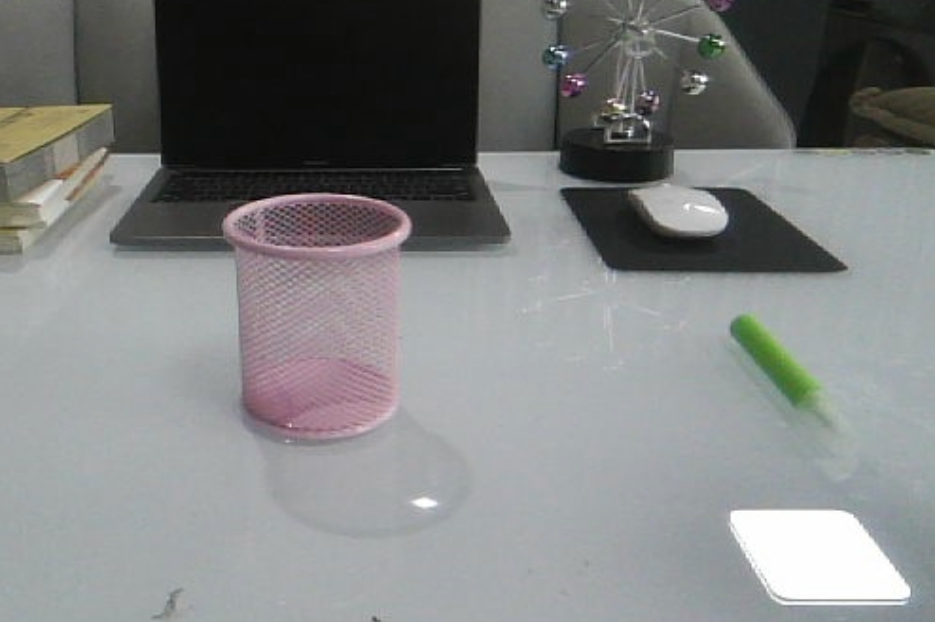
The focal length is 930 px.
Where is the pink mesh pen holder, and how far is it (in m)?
(318, 269), 0.413 m
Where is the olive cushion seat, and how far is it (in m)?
(922, 114), 1.561 m
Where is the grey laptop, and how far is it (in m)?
(328, 63), 0.864 m
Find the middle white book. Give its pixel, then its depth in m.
(29, 210), 0.697 m
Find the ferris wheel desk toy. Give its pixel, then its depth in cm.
(616, 142), 87.5 cm
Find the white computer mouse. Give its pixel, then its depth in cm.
(667, 208), 70.6 cm
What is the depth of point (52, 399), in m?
0.495
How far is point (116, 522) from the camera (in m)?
0.395
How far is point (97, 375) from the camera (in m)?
0.523
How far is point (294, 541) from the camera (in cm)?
38.5
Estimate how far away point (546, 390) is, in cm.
50.1
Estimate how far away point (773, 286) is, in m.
0.636
